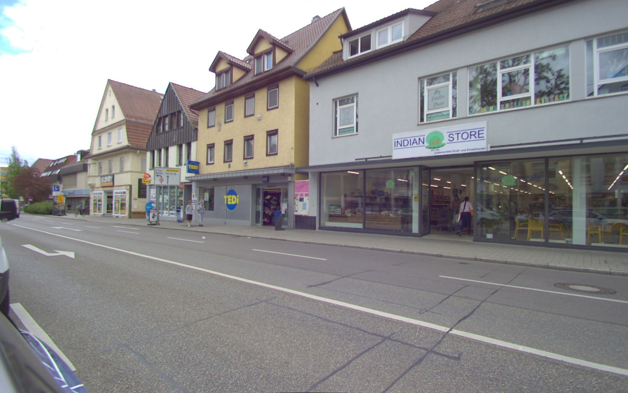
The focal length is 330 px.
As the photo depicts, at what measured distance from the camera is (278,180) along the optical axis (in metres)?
18.9

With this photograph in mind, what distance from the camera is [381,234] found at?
1471cm

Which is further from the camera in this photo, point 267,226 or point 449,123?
point 267,226

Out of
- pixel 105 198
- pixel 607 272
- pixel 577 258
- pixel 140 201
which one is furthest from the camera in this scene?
pixel 105 198

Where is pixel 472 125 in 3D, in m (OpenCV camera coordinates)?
(5.67, -2.37, 11.35)

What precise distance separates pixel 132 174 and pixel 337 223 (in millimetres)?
26169

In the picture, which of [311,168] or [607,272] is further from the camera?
[311,168]

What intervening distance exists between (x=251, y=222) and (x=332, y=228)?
5787mm

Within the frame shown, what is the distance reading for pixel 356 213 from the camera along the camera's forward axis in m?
16.9

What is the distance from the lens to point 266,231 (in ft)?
58.5

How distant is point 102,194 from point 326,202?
32.7 meters

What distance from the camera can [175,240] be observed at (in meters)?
13.4

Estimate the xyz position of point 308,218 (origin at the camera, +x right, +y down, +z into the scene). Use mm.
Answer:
(-4, 1209, 17397)

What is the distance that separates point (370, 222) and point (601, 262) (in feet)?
29.3

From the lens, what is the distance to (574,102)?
1035 centimetres

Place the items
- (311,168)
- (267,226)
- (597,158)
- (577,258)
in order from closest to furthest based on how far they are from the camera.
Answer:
1. (577,258)
2. (597,158)
3. (311,168)
4. (267,226)

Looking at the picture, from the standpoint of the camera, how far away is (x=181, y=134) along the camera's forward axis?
87.4ft

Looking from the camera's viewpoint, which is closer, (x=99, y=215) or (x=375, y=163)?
(x=375, y=163)

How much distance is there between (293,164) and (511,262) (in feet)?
39.8

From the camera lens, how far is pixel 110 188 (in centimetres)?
3696

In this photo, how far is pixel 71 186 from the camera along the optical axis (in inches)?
2294

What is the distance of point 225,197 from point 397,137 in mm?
13474

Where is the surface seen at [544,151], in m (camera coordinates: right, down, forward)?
(7.41, -1.33, 10.29)
